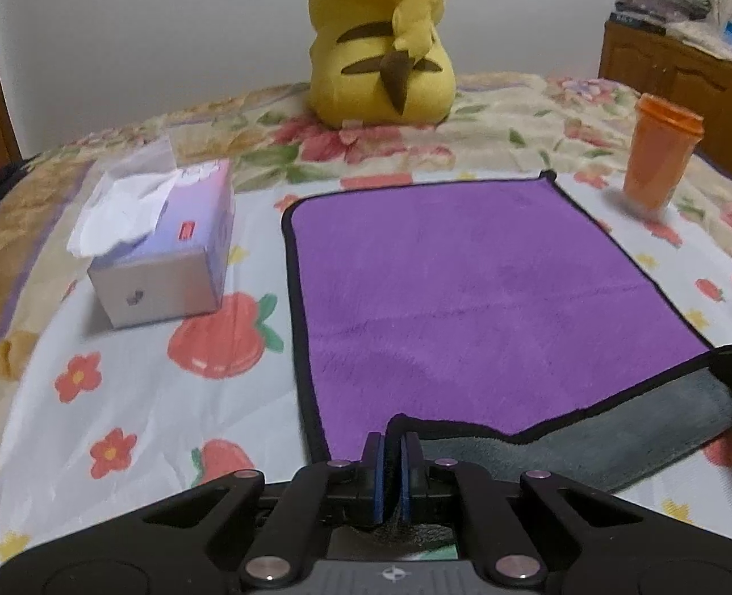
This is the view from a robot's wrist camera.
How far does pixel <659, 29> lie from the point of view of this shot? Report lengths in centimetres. 116.1 cm
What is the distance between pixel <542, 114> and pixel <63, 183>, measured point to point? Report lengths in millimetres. 868 mm
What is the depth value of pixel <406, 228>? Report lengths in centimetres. 36.3 cm
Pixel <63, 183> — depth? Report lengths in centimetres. 53.5 cm
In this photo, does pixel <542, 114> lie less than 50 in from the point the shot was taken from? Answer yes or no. yes
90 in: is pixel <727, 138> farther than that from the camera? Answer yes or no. no
